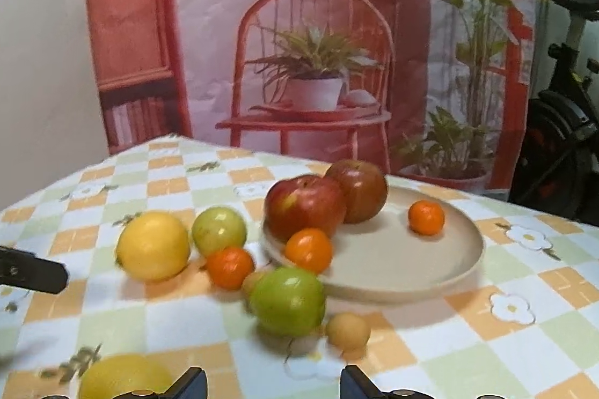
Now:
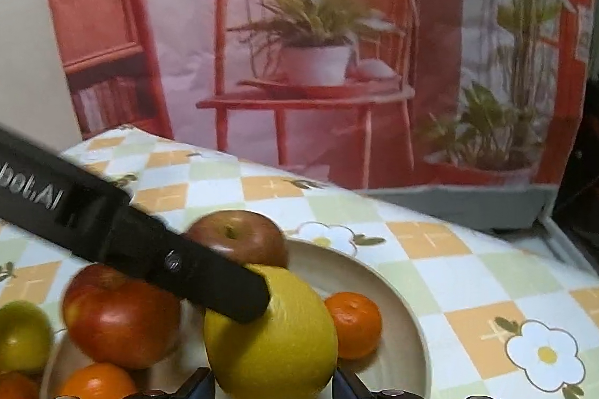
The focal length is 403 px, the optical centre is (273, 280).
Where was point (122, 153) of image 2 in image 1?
[188, 151]
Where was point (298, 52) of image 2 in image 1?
[301, 83]
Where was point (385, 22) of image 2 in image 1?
[369, 59]
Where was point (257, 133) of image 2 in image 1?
[265, 151]
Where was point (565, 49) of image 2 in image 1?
[511, 75]
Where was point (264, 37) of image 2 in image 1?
[275, 70]
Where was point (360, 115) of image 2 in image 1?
[349, 135]
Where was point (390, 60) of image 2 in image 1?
[372, 90]
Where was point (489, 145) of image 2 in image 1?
[450, 158]
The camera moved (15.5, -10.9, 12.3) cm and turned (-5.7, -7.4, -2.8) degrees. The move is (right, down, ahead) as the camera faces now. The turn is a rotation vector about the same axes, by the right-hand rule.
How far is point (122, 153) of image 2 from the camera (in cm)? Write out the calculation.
In image 1: (188, 151)
Lens distortion: too large to triangulate
Depth ≈ 49.1 cm
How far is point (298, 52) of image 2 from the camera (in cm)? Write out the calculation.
In image 1: (301, 83)
Lens distortion: too large to triangulate
Depth ≈ 69.7 cm
